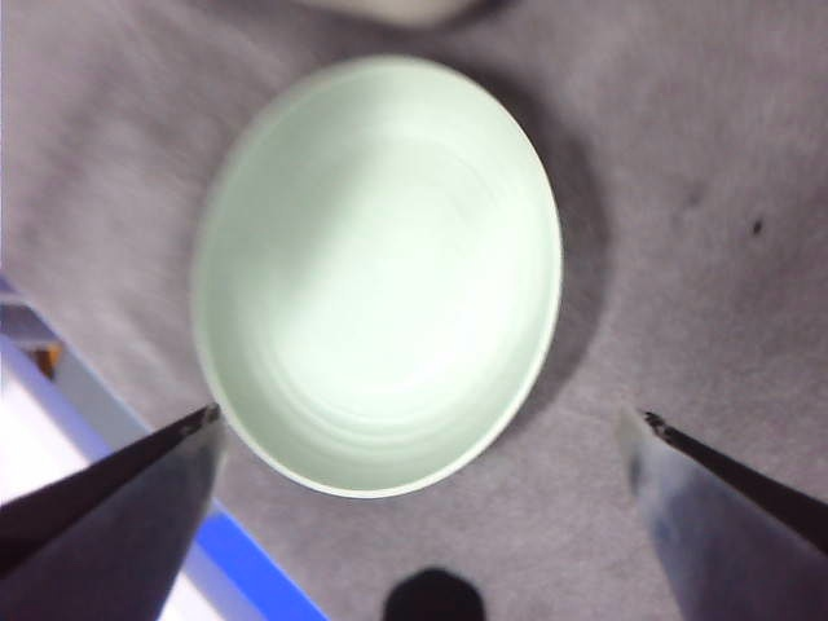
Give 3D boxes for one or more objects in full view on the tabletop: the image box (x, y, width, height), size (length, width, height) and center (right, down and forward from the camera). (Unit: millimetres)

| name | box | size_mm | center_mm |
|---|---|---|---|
| light green bowl | [194, 57, 367, 441] | [196, 193, 24] | [-24, -15, 279] |

